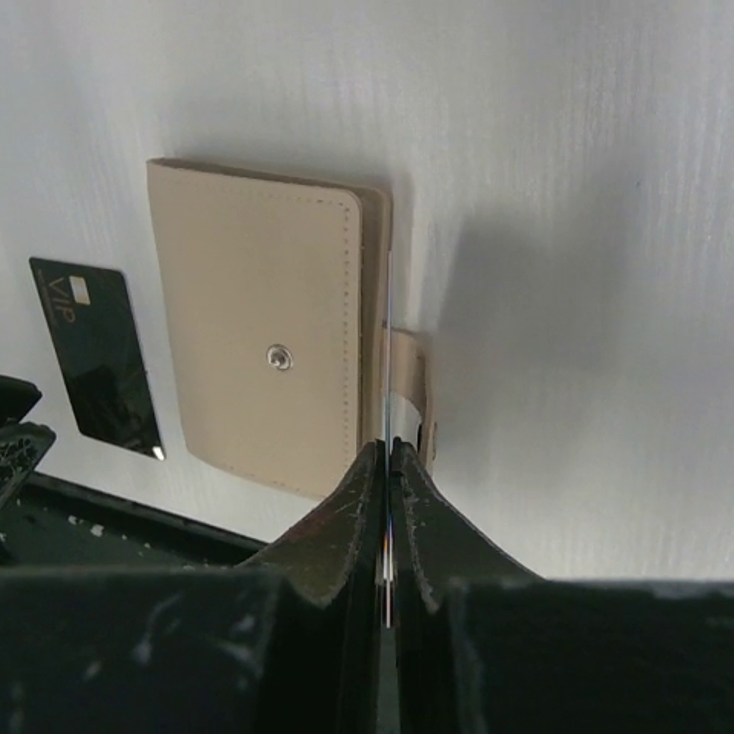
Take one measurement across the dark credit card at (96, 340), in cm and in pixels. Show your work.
Real span: about 8.3 cm
Opposite edges: (75, 265), (128, 449)
Span in the image = sqrt((128 - 75)^2 + (449 - 265)^2) = 191 px
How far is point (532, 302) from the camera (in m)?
0.16
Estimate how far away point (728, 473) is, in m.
0.15
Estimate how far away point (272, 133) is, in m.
0.17
